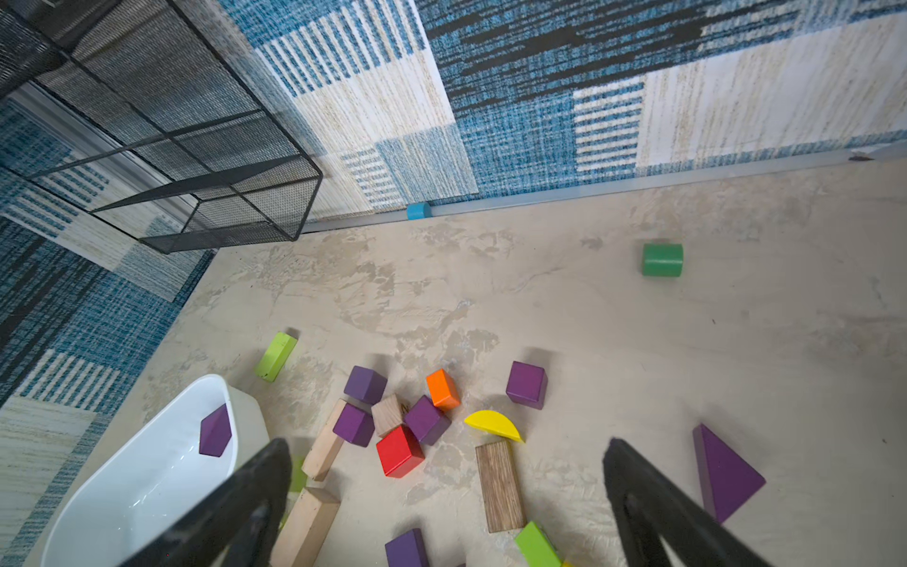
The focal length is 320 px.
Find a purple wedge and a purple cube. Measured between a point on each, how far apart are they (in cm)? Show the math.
Purple wedge: at (726, 473), depth ≈ 21.2 cm
Purple cube: at (525, 383), depth ≈ 28.7 cm
Difference in the image plane ≈ 12.0 cm
Depth difference = 28.7 - 21.2 = 7.5 cm
Distance = sqrt(difference in the image plane^2 + depth difference^2) = sqrt(12.0^2 + 7.5^2) = 14.2 cm
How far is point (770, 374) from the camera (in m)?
0.251
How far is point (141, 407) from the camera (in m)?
0.518
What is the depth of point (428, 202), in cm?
53.3
